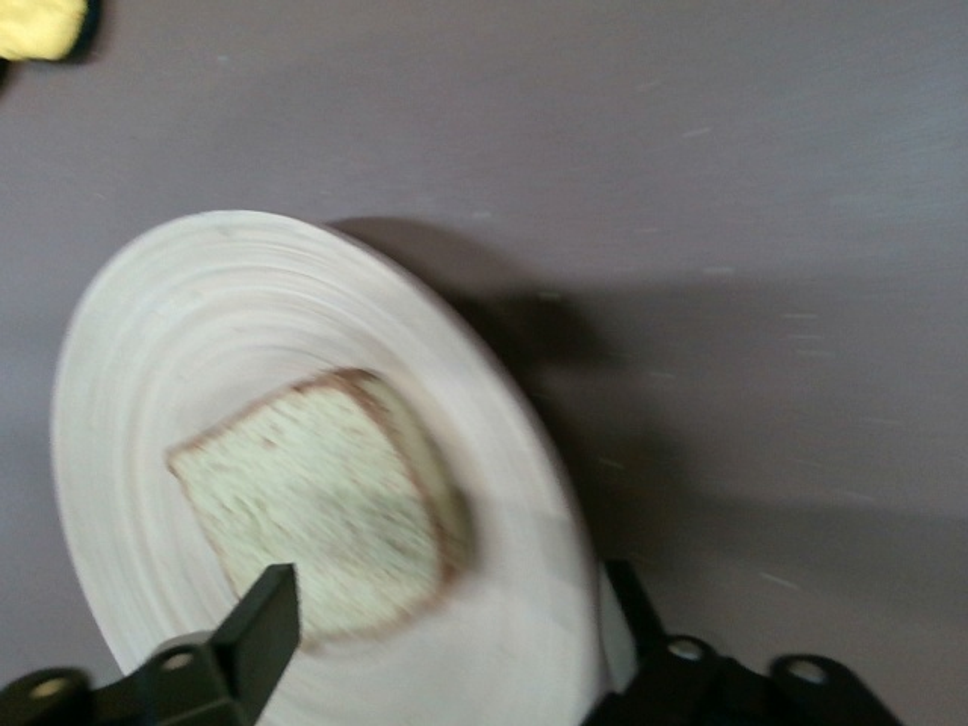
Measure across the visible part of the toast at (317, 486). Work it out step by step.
Real size ≈ 11.5 cm
Opposite edges: (269, 398), (394, 626)
Size in the image = √((394 − 269)² + (626 − 398)²) = 260 px
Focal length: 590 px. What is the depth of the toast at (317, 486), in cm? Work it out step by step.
Distance from the camera = focal length × real size / size in the image = 590 × 11.5 / 260 = 26.1 cm
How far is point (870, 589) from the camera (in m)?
0.185
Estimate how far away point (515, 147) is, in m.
0.212
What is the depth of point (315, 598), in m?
0.276
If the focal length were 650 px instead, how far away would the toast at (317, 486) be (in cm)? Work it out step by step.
Distance from the camera = focal length × real size / size in the image = 650 × 11.5 / 260 = 28.8 cm
